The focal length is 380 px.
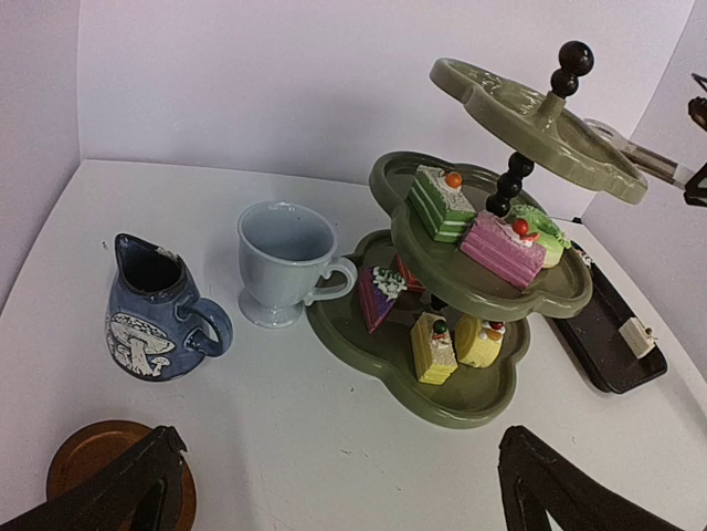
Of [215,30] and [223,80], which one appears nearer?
[215,30]

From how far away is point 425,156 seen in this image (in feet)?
1.277

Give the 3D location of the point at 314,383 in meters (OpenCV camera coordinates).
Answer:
(-0.024, 0.109, 0.319)

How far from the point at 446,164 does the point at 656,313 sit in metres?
0.670

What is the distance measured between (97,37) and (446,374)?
59.6 cm

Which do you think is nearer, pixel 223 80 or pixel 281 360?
pixel 281 360

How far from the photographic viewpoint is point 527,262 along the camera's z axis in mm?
280

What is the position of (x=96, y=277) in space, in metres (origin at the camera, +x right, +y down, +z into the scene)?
(-0.251, 0.018, 0.329)

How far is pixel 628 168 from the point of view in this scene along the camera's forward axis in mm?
258

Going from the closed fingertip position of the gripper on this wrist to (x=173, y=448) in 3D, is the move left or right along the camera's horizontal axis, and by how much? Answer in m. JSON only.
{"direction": "left", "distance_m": 0.047}

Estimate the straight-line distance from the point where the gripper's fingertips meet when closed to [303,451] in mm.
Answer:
202

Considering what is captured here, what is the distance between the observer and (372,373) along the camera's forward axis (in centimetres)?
34.1

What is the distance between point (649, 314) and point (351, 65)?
0.761 m

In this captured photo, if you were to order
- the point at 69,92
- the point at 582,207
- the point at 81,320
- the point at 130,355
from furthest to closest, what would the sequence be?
the point at 582,207
the point at 69,92
the point at 81,320
the point at 130,355

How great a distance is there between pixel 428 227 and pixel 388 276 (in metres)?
0.083

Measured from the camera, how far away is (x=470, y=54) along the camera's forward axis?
1.705ft

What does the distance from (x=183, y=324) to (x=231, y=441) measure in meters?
0.097

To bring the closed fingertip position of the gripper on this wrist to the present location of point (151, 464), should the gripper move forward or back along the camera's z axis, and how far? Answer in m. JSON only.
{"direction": "back", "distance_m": 0.017}

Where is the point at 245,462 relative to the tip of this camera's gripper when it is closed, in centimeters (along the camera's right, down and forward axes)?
(-7.1, 9.9, 15.4)

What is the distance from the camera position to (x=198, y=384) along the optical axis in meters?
0.284

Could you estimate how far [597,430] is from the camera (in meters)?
0.351

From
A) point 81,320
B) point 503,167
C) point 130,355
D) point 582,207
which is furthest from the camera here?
point 582,207

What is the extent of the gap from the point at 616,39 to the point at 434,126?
18.07 inches

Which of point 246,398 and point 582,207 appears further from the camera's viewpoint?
point 582,207

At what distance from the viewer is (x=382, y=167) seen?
13.05 inches

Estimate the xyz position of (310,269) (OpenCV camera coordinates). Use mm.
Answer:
(-25, 8, 300)

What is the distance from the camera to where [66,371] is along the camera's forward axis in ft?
0.812
